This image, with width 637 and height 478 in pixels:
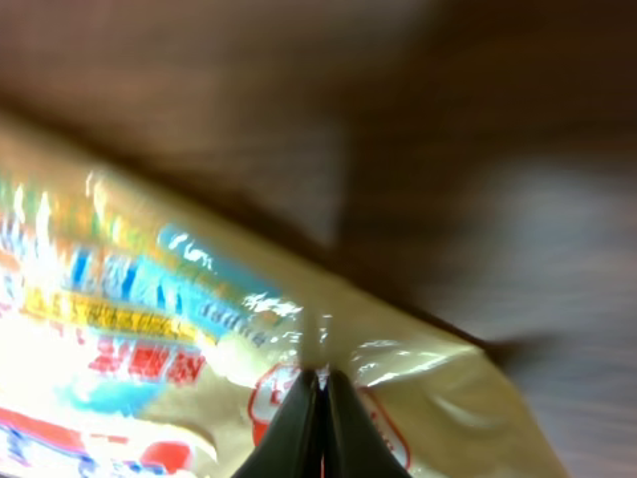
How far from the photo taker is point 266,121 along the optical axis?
0.230ft

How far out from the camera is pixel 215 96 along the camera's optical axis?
0.070 m

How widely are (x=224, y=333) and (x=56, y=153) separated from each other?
49 mm

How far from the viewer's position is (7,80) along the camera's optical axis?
7.8cm

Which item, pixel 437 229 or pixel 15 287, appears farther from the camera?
pixel 15 287

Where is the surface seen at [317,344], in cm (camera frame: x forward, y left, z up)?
(9.2, 0.0, -2.2)

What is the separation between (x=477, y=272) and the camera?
0.254 ft

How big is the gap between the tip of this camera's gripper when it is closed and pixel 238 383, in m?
0.020

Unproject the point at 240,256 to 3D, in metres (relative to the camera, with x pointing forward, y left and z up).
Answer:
(0.085, 0.015, -0.004)

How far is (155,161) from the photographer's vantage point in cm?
8.0

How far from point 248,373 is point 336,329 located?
2.5 centimetres

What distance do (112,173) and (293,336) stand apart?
0.049 metres

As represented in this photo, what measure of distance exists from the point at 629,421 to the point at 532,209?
60 millimetres

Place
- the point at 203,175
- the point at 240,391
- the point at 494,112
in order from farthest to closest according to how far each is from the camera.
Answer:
the point at 240,391 → the point at 203,175 → the point at 494,112

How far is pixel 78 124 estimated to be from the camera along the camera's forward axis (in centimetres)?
8.0

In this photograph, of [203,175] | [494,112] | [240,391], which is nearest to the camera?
[494,112]

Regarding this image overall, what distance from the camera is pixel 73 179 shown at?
8.3cm

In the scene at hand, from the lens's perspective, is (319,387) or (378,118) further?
(319,387)

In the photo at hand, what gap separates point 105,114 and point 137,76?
0.011 meters

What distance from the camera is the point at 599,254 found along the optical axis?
0.068m

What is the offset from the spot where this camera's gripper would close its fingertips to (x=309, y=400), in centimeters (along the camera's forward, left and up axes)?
(-1.8, 0.2, 0.5)

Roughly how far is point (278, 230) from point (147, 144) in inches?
1.12

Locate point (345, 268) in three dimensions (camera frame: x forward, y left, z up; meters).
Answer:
(0.085, -0.005, -0.006)

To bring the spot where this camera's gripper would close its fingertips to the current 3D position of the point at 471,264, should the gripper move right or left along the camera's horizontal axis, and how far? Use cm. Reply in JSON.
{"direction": "right", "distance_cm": 2.7}

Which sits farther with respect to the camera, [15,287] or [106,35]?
[15,287]

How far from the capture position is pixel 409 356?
0.297ft
